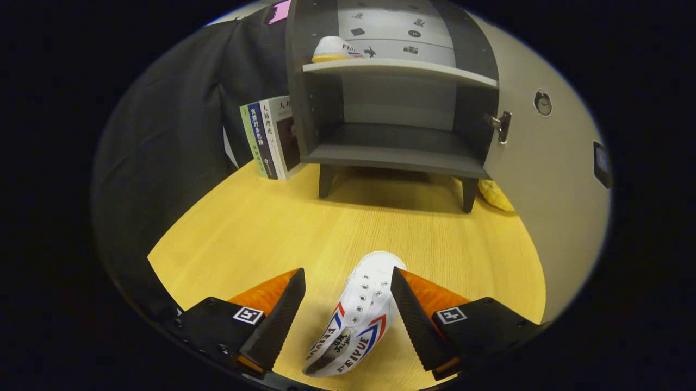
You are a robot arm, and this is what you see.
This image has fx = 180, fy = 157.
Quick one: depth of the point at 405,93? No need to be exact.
Approximately 394 mm.
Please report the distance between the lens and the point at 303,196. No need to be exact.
Approximately 358 mm.
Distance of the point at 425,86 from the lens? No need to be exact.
Approximately 362 mm.
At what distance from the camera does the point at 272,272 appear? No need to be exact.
Approximately 220 mm.
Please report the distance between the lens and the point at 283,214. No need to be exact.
Approximately 317 mm.
